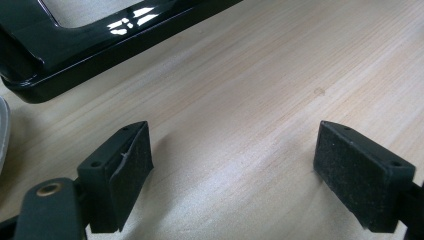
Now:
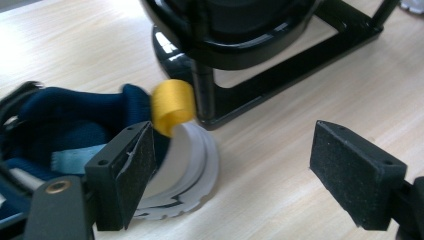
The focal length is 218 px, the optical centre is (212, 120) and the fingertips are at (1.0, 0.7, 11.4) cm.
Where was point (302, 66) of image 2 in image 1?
out of view
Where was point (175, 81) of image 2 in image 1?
out of view
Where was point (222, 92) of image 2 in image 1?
[67, 34]
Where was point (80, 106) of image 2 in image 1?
out of view
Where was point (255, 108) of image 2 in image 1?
[130, 59]
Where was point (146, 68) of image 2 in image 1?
out of view
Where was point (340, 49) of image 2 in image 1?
out of view
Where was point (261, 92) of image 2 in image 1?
[134, 33]
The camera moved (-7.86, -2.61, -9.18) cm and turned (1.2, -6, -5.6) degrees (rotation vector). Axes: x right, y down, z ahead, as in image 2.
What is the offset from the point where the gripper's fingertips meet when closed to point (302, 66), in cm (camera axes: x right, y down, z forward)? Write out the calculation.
Match in image 1: out of view, so can't triangulate
Depth ≈ 24.7 cm
Right of the camera = (x − centre x) × depth ÷ focal length = (302 − 212) × 24.7 ÷ 218 = 10.2 cm
Down from the camera = (y − centre y) × depth ÷ focal length = (66 − 120) × 24.7 ÷ 218 = -6.1 cm
Offset = (right, down, depth) − fingertips = (10.2, -6.1, 24.7) − (1.0, 0.7, 11.4) = (9.2, -6.8, 13.3) cm
Between the fingers? no
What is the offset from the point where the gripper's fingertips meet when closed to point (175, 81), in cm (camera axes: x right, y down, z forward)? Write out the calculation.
Match in image 1: out of view, so can't triangulate
Depth ≈ 12.1 cm
Right of the camera = (x − centre x) × depth ÷ focal length = (175 − 212) × 12.1 ÷ 218 = -2.1 cm
Down from the camera = (y − centre y) × depth ÷ focal length = (81 − 120) × 12.1 ÷ 218 = -2.2 cm
Offset = (right, down, depth) − fingertips = (-2.1, -2.2, 12.1) − (1.0, 0.7, 11.4) = (-3.1, -2.9, 0.7) cm
Between the fingers? no
